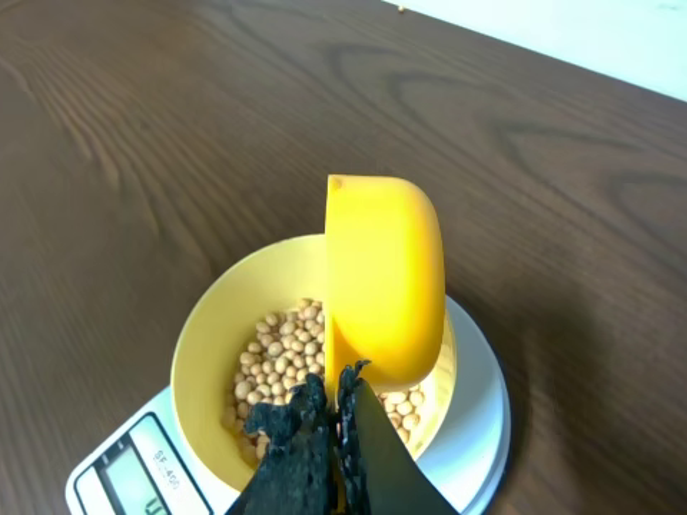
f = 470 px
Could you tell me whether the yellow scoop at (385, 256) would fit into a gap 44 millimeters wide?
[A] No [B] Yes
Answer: B
